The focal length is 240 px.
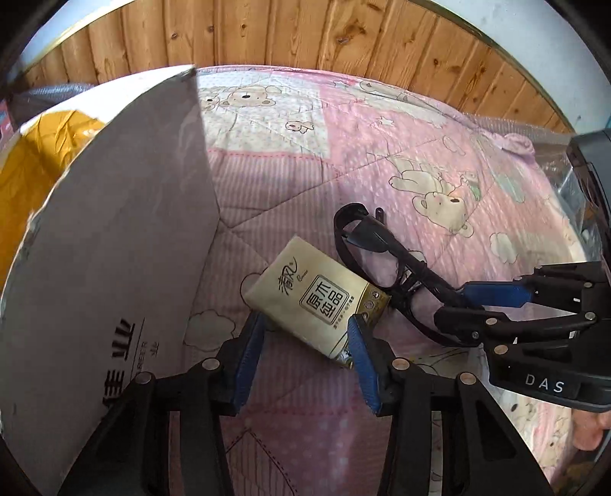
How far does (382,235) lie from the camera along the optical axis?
0.159m

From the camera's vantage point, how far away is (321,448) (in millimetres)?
111

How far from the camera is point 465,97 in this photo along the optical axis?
323 millimetres

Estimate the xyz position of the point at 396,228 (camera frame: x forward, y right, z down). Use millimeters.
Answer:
(195, 80, -27)

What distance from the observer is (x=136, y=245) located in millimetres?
69

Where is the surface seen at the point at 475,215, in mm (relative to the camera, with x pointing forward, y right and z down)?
(226, 206, -52)

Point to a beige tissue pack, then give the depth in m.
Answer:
[316,301], 0.128 m

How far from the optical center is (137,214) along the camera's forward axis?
67 millimetres

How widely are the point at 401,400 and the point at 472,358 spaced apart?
0.147 m

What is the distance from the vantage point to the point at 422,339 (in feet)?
0.497

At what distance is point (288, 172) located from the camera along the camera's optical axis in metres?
0.205

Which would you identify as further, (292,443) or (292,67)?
(292,67)

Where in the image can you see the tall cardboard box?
(107, 248)

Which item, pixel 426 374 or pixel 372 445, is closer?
pixel 426 374

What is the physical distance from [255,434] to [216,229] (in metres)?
0.147

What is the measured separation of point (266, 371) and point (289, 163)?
17.9 centimetres

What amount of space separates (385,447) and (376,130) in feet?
1.113

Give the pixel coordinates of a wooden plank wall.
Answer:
(305, 34)

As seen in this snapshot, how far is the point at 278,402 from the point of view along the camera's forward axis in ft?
0.404

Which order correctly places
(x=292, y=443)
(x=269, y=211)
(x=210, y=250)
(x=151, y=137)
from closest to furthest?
(x=151, y=137) < (x=292, y=443) < (x=210, y=250) < (x=269, y=211)
